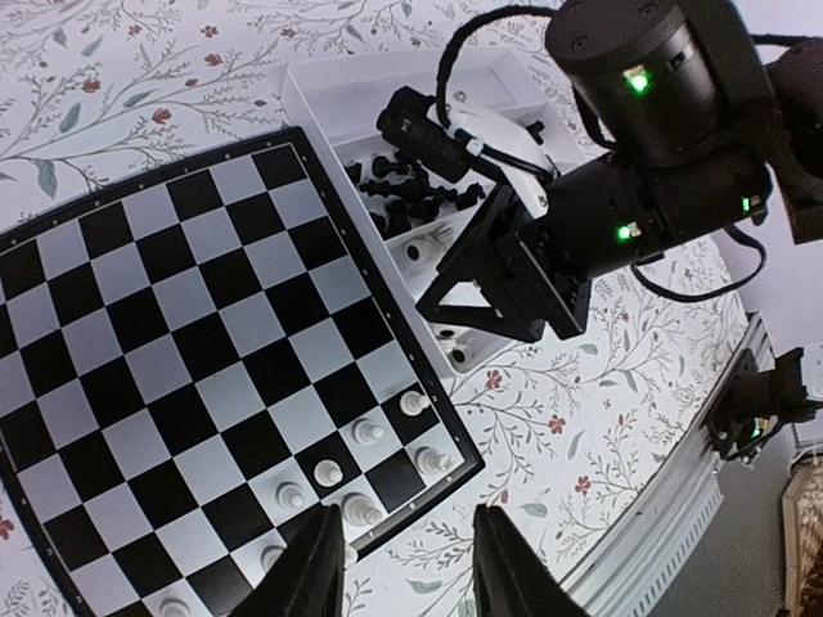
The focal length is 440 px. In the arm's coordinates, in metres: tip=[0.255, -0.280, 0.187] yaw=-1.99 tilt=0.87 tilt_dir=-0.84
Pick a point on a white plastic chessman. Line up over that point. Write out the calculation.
White plastic chessman: pixel (361, 513)
Spot straight below the gripper: (289, 474)
Offset right in the image ~ 0.040 m
Offset up in the image ~ -0.021 m
Image right, in the arm's axes = (cos(yaw), sin(yaw)) = (cos(-1.99), sin(-1.99)) = (-0.407, -0.913)
Image up, in the arm's axes = (-sin(yaw), cos(yaw)) = (0.913, -0.407)
Move = offset right * image right + offset up * image up = 0.040 * (-0.407, -0.913) + (-0.021) * (0.913, -0.407) = (-0.035, -0.028) m
Goal = tip + move = (0.255, -0.280) + (-0.035, -0.028) = (0.220, -0.308) m
Distance to move = sqrt((-0.035)**2 + (-0.028)**2) = 0.045 m
Already lined up (within 0.02 m)? 0.045 >= 0.02, so no
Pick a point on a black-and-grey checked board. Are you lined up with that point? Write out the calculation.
Black-and-grey checked board: pixel (203, 328)
Spot straight below the gripper: (289, 474)
Offset right in the image ~ -0.056 m
Offset up in the image ~ 0.081 m
Image right, in the arm's axes = (cos(yaw), sin(yaw)) = (cos(-1.99), sin(-1.99)) = (-0.407, -0.913)
Image up, in the arm's axes = (-sin(yaw), cos(yaw)) = (0.913, -0.407)
Move = offset right * image right + offset up * image up = -0.056 * (-0.407, -0.913) + 0.081 * (0.913, -0.407) = (0.097, 0.018) m
Goal = tip + move = (0.255, -0.280) + (0.097, 0.018) = (0.352, -0.262) m
Distance to move = sqrt(0.097**2 + 0.018**2) = 0.099 m
Lined up (within 0.02 m)? 0.099 >= 0.02, so no
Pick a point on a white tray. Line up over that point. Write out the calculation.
White tray: pixel (336, 97)
Spot straight below the gripper: (289, 474)
Offset right in the image ~ 0.014 m
Offset up in the image ~ 0.295 m
Image right, in the arm's axes = (cos(yaw), sin(yaw)) = (cos(-1.99), sin(-1.99)) = (-0.407, -0.913)
Image up, in the arm's axes = (-sin(yaw), cos(yaw)) = (0.913, -0.407)
Move = offset right * image right + offset up * image up = 0.014 * (-0.407, -0.913) + 0.295 * (0.913, -0.407) = (0.264, -0.133) m
Goal = tip + move = (0.255, -0.280) + (0.264, -0.133) = (0.519, -0.413) m
Distance to move = sqrt(0.264**2 + (-0.133)**2) = 0.296 m
Already lined up (within 0.02 m)? 0.296 >= 0.02, so no
